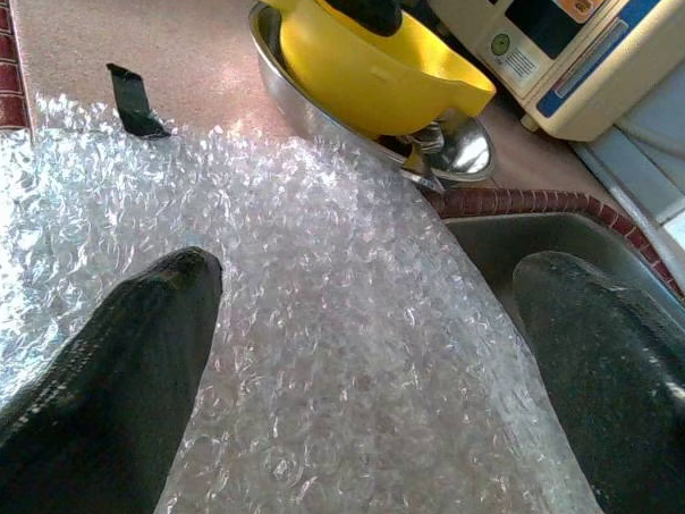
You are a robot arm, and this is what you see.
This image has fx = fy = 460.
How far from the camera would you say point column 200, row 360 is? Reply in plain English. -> The estimated depth of point column 200, row 360 from the camera is 4 inches.
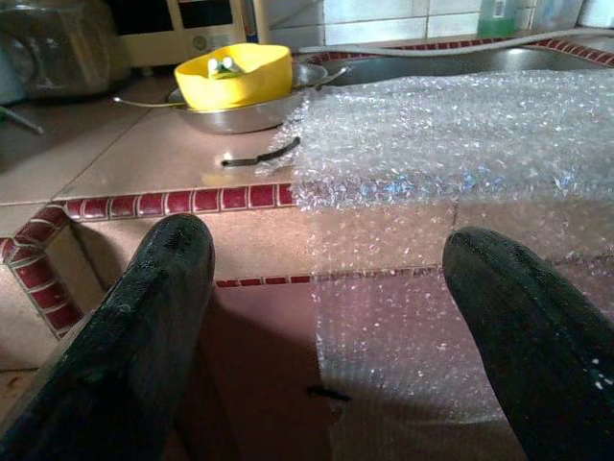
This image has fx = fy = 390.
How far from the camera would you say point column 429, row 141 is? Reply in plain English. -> The estimated depth of point column 429, row 141 from the camera is 11 inches.
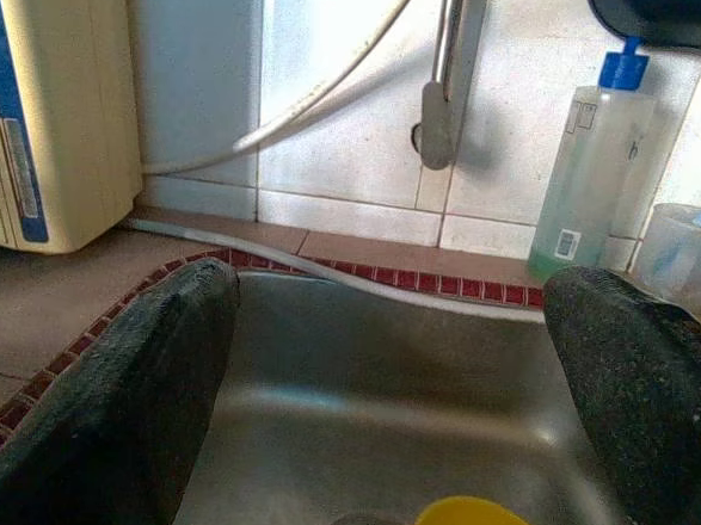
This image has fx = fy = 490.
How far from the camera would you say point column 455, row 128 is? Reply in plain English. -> The estimated depth of point column 455, row 128 from the camera is 18 inches.
